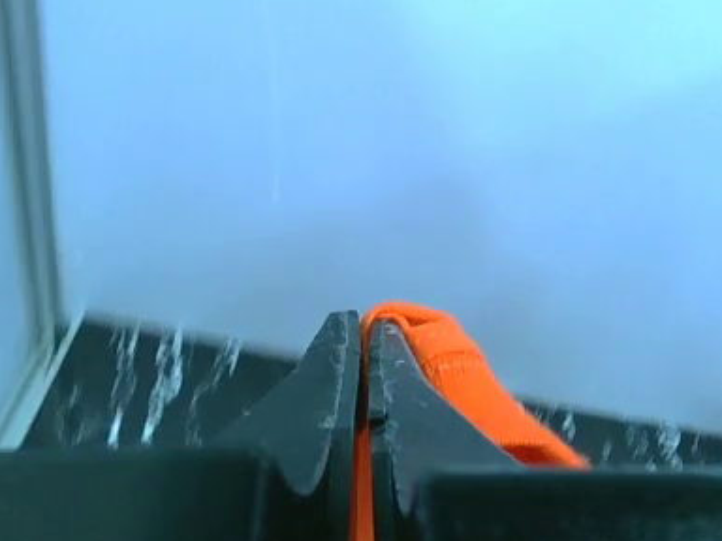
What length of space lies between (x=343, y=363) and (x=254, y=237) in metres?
0.65

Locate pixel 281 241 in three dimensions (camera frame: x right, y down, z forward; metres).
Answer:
(-0.081, -0.030, 0.754)

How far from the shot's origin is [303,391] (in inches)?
4.06

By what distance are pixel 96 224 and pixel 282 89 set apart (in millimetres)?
263

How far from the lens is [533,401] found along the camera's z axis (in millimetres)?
900

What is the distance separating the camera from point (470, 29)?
584mm

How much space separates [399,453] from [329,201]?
0.64 meters

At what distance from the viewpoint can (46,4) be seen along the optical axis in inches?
23.44

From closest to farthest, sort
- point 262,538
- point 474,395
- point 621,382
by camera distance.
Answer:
1. point 262,538
2. point 474,395
3. point 621,382

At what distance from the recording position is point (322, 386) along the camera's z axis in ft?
0.34

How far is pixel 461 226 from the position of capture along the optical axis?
2.370ft

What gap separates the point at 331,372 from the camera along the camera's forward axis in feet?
0.36

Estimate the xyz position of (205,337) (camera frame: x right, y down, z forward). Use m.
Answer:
(-0.182, 0.078, 0.869)

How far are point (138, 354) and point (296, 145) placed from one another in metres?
0.33

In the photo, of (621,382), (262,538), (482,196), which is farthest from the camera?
(621,382)

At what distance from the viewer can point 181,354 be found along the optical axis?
33.39 inches

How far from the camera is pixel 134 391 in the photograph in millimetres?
800

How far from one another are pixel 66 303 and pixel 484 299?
1.543 feet

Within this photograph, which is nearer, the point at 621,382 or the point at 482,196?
the point at 482,196

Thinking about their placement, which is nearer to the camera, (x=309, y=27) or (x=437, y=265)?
(x=309, y=27)

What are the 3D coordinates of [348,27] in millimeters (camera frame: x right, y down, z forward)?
(-10, -198, 590)

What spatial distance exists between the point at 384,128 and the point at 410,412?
0.58 m

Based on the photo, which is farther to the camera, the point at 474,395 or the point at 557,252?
the point at 557,252
